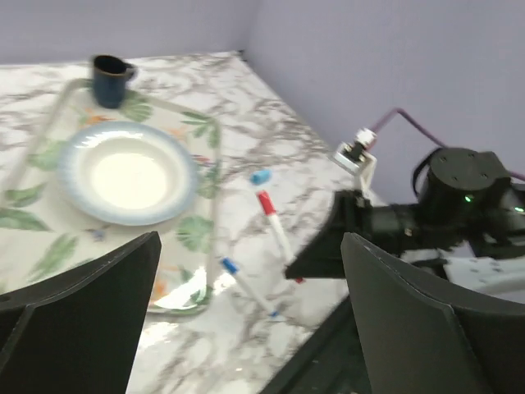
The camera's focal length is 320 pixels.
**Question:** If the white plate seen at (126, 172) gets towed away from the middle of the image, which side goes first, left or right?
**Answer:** left

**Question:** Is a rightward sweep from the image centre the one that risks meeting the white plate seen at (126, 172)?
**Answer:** no

